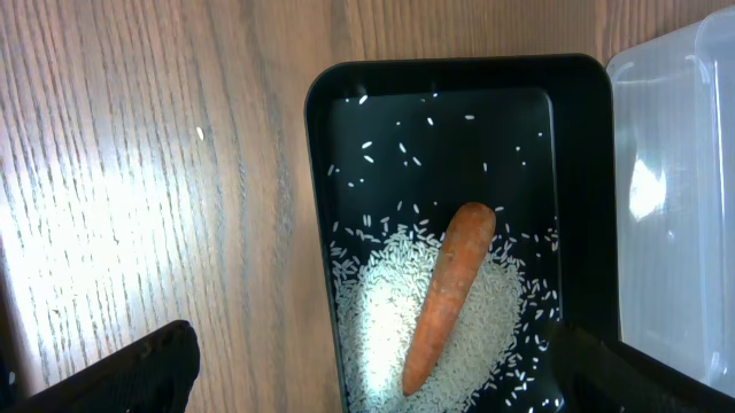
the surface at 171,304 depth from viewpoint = 212 millimetres
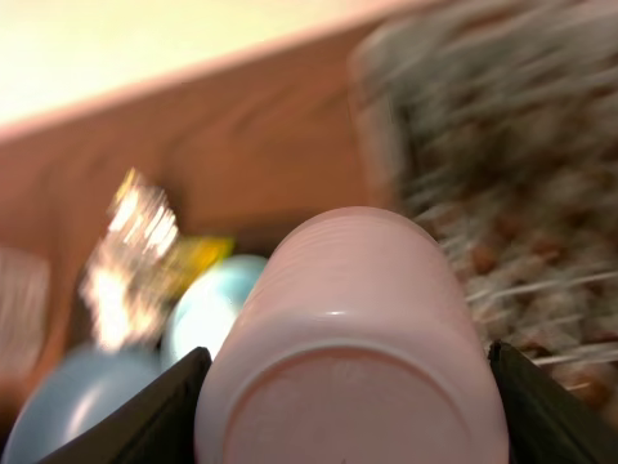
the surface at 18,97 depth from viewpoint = 584 millimetres
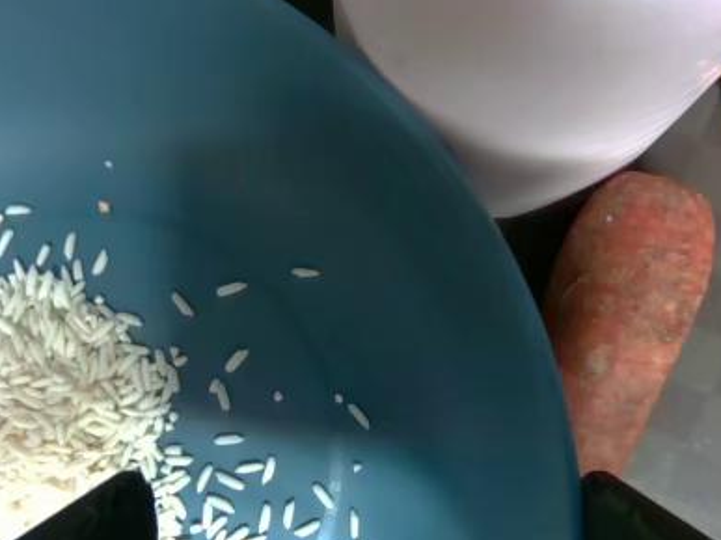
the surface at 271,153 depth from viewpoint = 109 millimetres
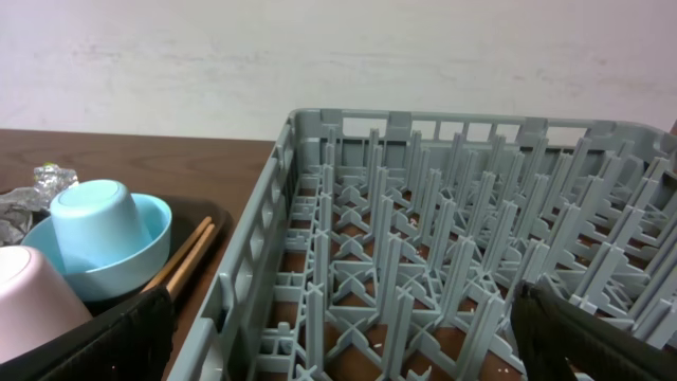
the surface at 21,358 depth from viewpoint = 60 millimetres
